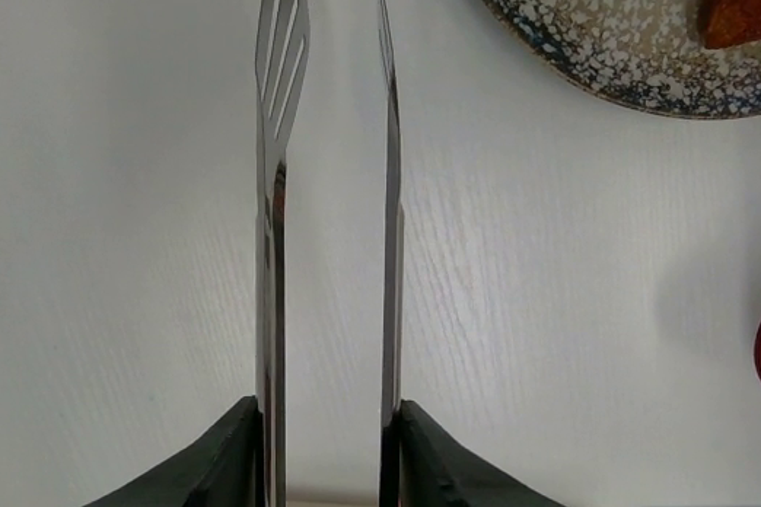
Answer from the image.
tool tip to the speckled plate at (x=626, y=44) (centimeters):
22.1
